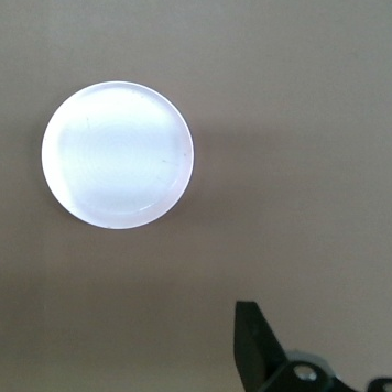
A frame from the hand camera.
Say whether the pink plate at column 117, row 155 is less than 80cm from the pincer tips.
Yes.
